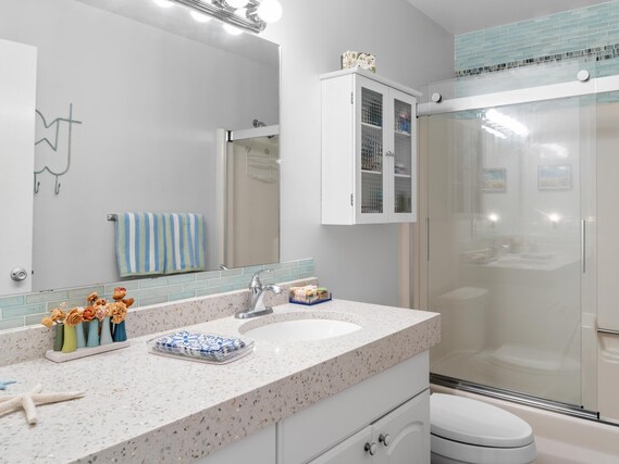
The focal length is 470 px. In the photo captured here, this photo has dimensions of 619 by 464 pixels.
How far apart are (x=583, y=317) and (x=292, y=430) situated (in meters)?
1.93

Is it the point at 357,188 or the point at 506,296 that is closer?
the point at 357,188

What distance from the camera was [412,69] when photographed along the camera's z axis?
2945 mm

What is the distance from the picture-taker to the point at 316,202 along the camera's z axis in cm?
214

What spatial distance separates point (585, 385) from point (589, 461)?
1.15 ft

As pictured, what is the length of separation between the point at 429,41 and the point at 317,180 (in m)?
1.65

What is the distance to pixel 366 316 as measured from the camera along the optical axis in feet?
5.32

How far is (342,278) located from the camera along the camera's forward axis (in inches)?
92.2

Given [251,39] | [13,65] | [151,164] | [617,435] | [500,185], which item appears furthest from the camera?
[500,185]

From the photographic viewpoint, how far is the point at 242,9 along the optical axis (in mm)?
1770

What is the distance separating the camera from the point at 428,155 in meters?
2.80

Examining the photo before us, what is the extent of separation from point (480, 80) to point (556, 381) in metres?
1.67

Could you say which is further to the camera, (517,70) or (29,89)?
(517,70)

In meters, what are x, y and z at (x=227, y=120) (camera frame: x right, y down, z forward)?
(-0.30, -0.41, 1.72)

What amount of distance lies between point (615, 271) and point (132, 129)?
3.02 m

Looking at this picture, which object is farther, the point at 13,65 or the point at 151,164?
the point at 151,164

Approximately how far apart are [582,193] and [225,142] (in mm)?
1795

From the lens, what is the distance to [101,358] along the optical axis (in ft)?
3.88

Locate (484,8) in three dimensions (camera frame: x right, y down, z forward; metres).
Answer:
(1.14, -1.46, 3.03)

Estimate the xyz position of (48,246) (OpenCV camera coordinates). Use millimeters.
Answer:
(-688, 37, 1254)

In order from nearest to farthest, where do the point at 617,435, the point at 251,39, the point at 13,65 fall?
the point at 13,65, the point at 251,39, the point at 617,435

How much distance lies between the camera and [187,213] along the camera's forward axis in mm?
1579

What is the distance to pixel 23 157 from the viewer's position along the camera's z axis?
1194mm
